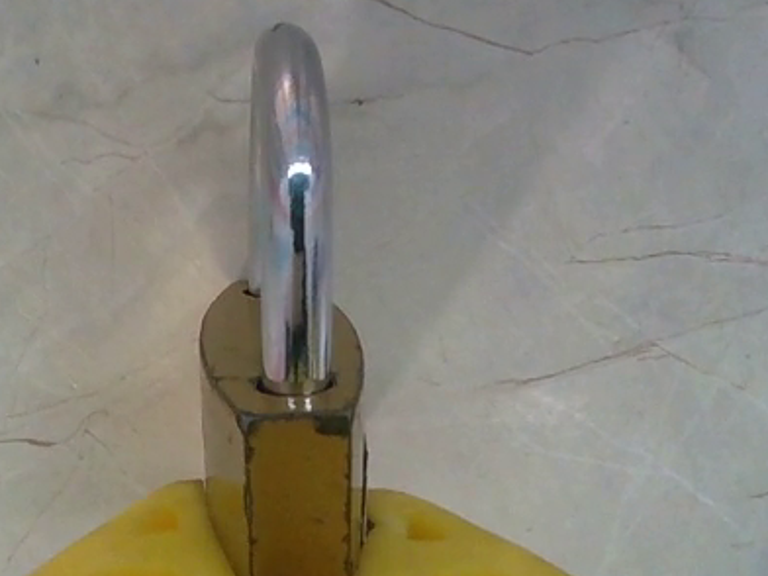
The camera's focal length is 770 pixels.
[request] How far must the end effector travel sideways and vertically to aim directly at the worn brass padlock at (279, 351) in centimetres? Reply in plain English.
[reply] Just 0.2 centimeters left and 3.2 centimeters up.
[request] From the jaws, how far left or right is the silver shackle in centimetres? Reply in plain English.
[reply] Looks like 0.1 centimeters left.
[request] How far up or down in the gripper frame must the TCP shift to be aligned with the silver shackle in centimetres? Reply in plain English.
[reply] Moving 4.1 centimeters up aligns it.
